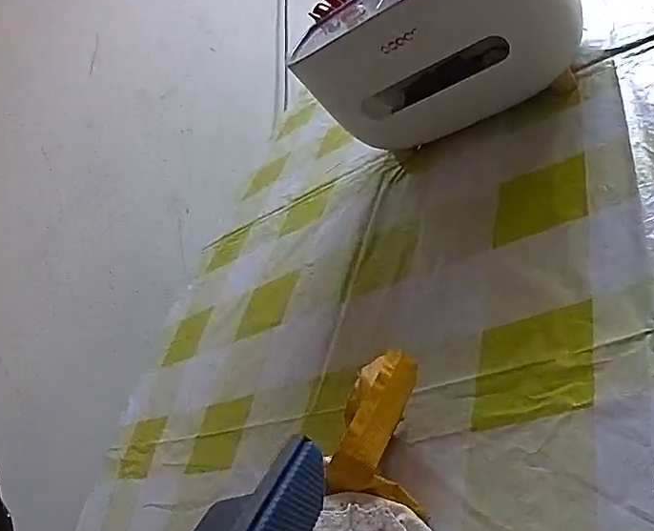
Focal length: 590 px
Of the point at (34, 500) and the point at (65, 257), the more distant from the viewpoint is the point at (65, 257).
Of the point at (2, 121) and the point at (508, 87), the shallower in depth is the point at (508, 87).
The camera's distance to the point at (523, 239) comes out to 295 mm.
In this image, the depth of the point at (182, 7) is roughly 992 mm.
